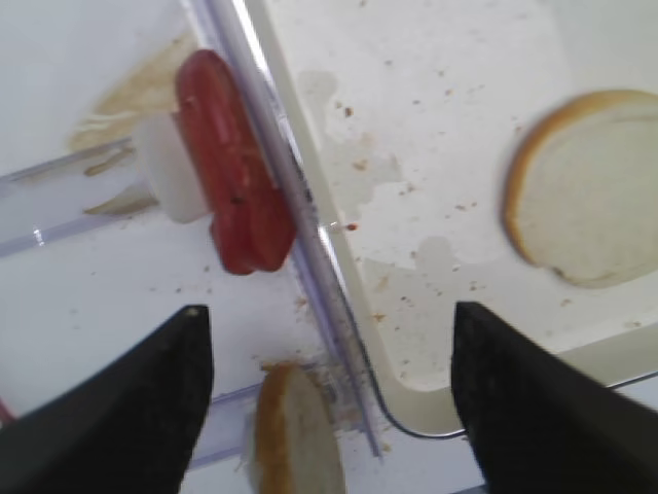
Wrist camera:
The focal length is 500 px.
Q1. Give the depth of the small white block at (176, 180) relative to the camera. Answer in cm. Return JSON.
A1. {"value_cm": 18.5}

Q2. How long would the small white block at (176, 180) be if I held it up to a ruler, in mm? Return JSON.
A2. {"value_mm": 40}

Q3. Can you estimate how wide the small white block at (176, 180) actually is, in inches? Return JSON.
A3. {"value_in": 0.7}

